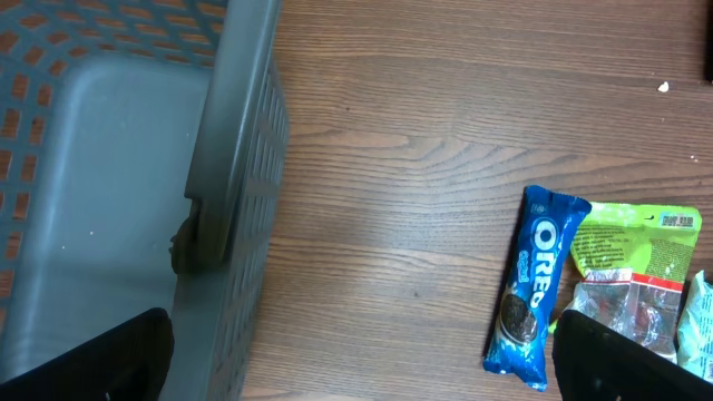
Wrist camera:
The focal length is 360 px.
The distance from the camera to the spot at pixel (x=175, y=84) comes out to 0.385 m.
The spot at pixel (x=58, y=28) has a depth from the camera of 0.315 m.
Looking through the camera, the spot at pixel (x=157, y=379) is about 0.089 m away.
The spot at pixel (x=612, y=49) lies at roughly 0.403 m from the camera.
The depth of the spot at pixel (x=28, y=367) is 0.367 m.
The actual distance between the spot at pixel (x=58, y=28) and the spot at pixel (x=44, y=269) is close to 0.238 m.
